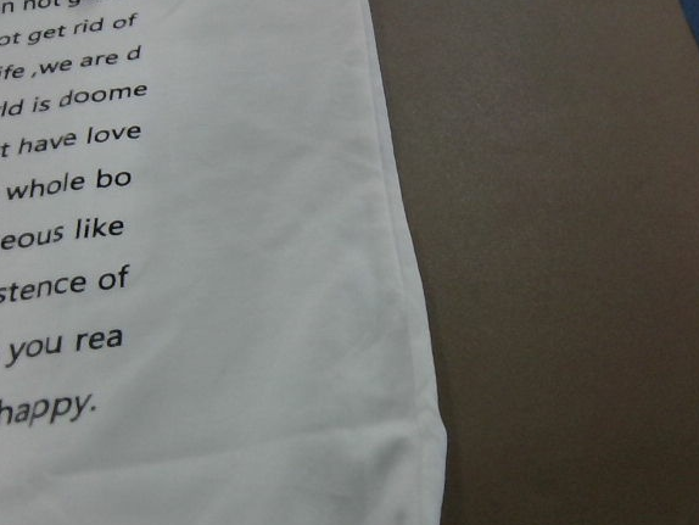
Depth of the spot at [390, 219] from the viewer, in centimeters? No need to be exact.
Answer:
21
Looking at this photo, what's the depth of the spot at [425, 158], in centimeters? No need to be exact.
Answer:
22
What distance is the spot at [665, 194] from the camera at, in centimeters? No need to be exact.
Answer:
21
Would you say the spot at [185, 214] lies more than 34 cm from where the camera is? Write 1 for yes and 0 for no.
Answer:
0
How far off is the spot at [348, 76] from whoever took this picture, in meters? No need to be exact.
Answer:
0.24
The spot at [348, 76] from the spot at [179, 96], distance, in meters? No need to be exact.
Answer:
0.07
